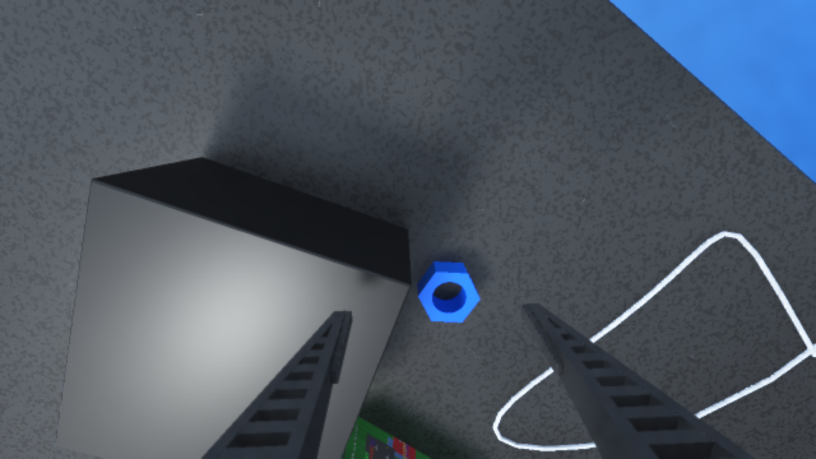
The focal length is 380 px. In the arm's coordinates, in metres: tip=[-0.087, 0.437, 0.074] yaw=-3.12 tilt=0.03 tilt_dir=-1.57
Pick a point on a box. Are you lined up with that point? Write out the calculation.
Box: pixel (216, 306)
Going straight down, the gripper lands at: (422, 234)
Offset right in the image ~ -0.088 m
Offset up in the image ~ -0.003 m
Image right, in the arm's axes = (cos(yaw), sin(yaw)) = (cos(-3.12), sin(-3.12)) = (-1.000, -0.022)
Image up, in the arm's axes = (-sin(yaw), cos(yaw)) = (0.022, -1.000)
Move = offset right * image right + offset up * image up = -0.088 * (-1.000, -0.022) + (-0.003) * (0.022, -1.000) = (0.088, 0.005) m
New position = tip + move = (-0.087, 0.437) + (0.088, 0.005) = (0.001, 0.442) m
Length of the move = sqrt(0.088**2 + 0.005**2) = 0.088 m
Lined up (within 0.02 m)? 0.088 >= 0.02, so no
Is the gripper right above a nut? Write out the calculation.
Nut: pixel (453, 305)
Going straight down, the gripper lands at: (422, 234)
Offset right in the image ~ 0.017 m
Offset up in the image ~ -0.044 m
Image right, in the arm's axes = (cos(yaw), sin(yaw)) = (cos(-3.12), sin(-3.12)) = (-1.000, -0.022)
Image up, in the arm's axes = (-sin(yaw), cos(yaw)) = (0.022, -1.000)
Move = offset right * image right + offset up * image up = 0.017 * (-1.000, -0.022) + (-0.044) * (0.022, -1.000) = (-0.018, 0.044) m
New position = tip + move = (-0.087, 0.437) + (-0.018, 0.044) = (-0.105, 0.481) m
Length of the move = sqrt((-0.018)**2 + 0.044**2) = 0.048 m
Lined up (within 0.02 m)? 0.048 >= 0.02, so no
